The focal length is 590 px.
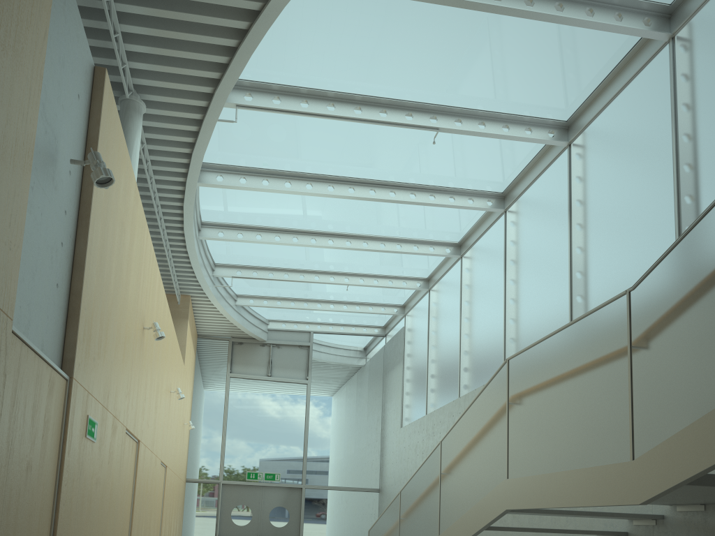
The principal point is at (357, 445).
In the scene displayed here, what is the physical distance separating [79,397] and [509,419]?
125 inches

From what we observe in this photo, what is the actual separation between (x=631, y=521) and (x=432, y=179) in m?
5.47

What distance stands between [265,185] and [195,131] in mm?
2013

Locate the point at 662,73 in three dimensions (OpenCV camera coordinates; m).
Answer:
(2.91, -3.54, 5.65)

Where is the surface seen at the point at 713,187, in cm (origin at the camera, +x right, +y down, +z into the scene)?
(297, -215, 494)

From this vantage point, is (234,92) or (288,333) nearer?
(234,92)

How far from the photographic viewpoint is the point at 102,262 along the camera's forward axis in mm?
4106

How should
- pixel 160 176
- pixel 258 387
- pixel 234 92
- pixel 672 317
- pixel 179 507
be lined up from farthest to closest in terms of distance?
pixel 258 387
pixel 179 507
pixel 160 176
pixel 234 92
pixel 672 317

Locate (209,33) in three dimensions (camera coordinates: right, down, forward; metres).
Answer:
(-1.26, -3.51, 5.05)

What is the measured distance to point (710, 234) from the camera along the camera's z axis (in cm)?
288

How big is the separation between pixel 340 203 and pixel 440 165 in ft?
5.60

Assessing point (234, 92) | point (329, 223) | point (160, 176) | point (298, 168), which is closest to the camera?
point (234, 92)

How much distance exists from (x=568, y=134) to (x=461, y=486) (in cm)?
472

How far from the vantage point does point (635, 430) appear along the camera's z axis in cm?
332

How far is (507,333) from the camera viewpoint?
8.54m

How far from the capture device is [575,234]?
6.95 meters

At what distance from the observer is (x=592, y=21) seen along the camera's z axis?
17.6ft

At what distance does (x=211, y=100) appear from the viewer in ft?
19.1

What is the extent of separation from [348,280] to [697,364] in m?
9.59

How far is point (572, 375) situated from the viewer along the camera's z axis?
397cm

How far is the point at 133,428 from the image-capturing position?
588 cm

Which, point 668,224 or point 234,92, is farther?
point 234,92

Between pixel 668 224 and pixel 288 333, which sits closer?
pixel 668 224
